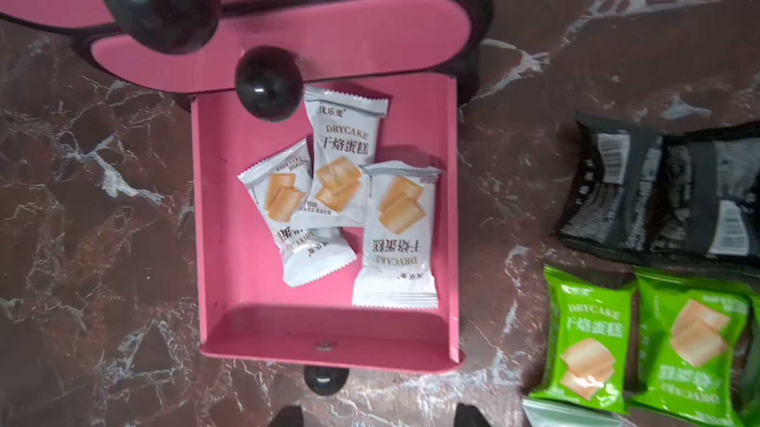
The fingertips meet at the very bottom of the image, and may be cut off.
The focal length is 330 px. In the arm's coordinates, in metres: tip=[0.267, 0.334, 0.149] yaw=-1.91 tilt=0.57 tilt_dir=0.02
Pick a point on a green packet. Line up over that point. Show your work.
Green packet: at (589, 310)
Going straight down, the gripper lands at: (420, 331)
Offset right in the image ≈ 0.100 m
Offset up in the image ≈ 0.017 m
Image right, in the arm's axes = (cos(yaw), sin(yaw)) = (cos(-1.91), sin(-1.91)) = (-0.333, -0.943)
Image up, in the arm's axes = (-sin(yaw), cos(yaw)) = (0.943, -0.333)
Move = offset right × image right + offset up × image up = 0.100 × (-0.333, -0.943) + 0.017 × (0.943, -0.333) = (-0.017, -0.100) m
Goal = tip + move = (0.267, 0.334) + (-0.017, -0.100) = (0.250, 0.234) m
Length of the move = √((-0.017)² + (-0.100)²) = 0.101 m
Lined up before the move (within 0.02 m)? 0.101 ≥ 0.02, so no
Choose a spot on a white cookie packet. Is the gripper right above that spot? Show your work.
White cookie packet: at (345, 115)
Going straight down, the gripper lands at: (420, 331)
Offset right in the image ≈ -0.046 m
Offset up in the image ≈ 0.131 m
Image right, in the arm's axes = (cos(yaw), sin(yaw)) = (cos(-1.91), sin(-1.91)) = (-0.333, -0.943)
Image up, in the arm's axes = (-sin(yaw), cos(yaw)) = (0.943, -0.333)
Move = offset right × image right + offset up × image up = -0.046 × (-0.333, -0.943) + 0.131 × (0.943, -0.333) = (0.139, 0.000) m
Goal = tip + move = (0.267, 0.334) + (0.139, 0.000) = (0.406, 0.334) m
Length of the move = √(0.139² + 0.000²) = 0.139 m
Lined up (within 0.02 m)? 0.139 ≥ 0.02, so no
